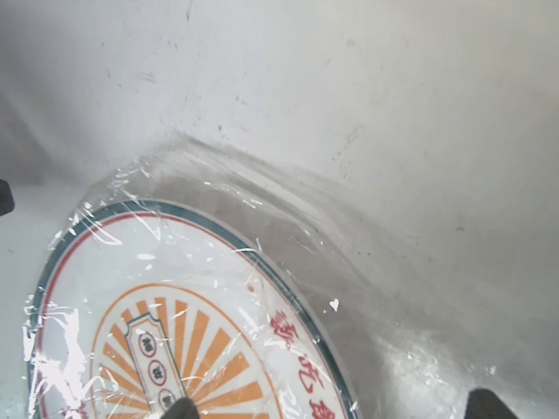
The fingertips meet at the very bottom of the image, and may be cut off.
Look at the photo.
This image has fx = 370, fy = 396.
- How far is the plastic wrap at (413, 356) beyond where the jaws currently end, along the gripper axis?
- 2.7 centimeters
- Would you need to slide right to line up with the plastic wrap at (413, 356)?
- yep
